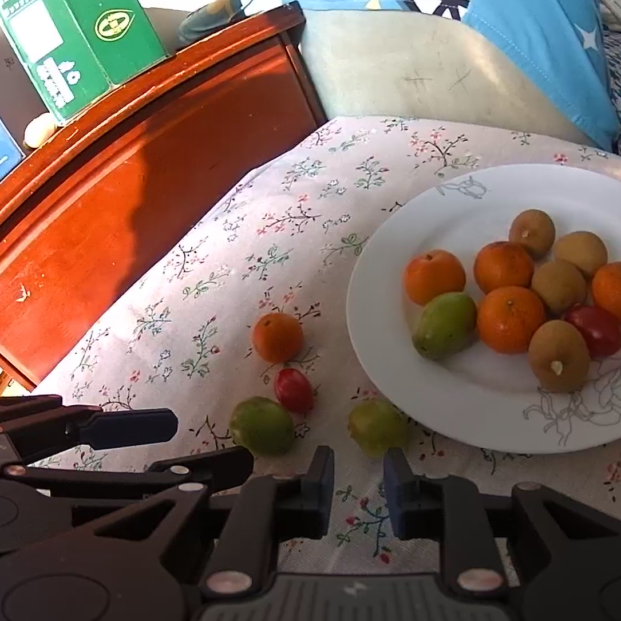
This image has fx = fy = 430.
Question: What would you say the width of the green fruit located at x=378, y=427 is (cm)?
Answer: 2.7 centimeters.

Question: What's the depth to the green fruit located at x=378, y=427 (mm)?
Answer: 185 millimeters.

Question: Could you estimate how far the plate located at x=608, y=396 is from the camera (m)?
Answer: 0.159 meters.

